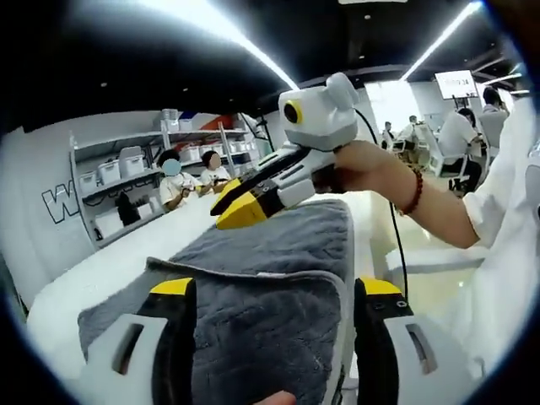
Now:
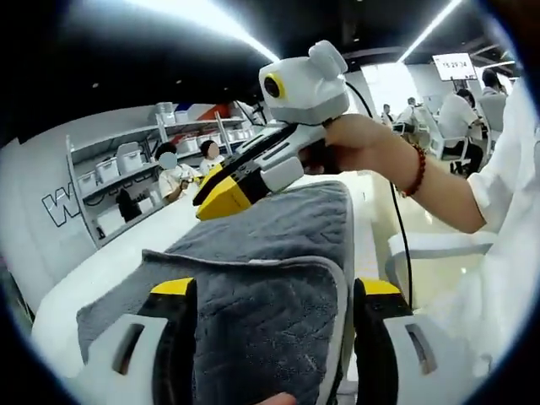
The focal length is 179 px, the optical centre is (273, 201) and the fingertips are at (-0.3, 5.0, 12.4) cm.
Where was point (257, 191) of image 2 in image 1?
[273, 207]
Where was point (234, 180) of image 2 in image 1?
[254, 196]
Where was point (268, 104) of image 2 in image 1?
[284, 127]
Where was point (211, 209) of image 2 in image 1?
[231, 220]
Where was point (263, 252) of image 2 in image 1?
[269, 266]
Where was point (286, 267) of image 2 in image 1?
[293, 280]
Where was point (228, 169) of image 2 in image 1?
[246, 184]
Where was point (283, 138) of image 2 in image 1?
[297, 161]
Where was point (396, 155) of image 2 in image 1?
[396, 178]
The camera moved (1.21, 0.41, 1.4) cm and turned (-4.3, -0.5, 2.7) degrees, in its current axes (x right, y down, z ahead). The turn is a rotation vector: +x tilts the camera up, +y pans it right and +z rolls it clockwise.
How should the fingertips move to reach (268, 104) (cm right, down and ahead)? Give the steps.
Match in image 1: (284, 127)
Lens distortion: too large to triangulate
Depth by eye: about 17.1 cm
Right of the camera: about -0.5 cm
Down from the camera: about -10.4 cm
From the fingertips = (right, down, depth) - fingertips = (-0.5, -10.4, 17.1) - (-0.3, 5.0, 12.4) = (-0.2, -15.4, 4.7) cm
Between the fingers? no
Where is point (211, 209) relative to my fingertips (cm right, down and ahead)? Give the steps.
Match in image 1: (231, 220)
Lens distortion: too large to triangulate
Depth by eye: about 14.1 cm
Right of the camera: about -5.1 cm
Down from the camera: about 0.6 cm
From the fingertips = (right, down, depth) - fingertips = (-5.1, 0.6, 14.1) - (-0.3, 5.0, 12.4) = (-4.8, -4.4, 1.7) cm
Between the fingers? no
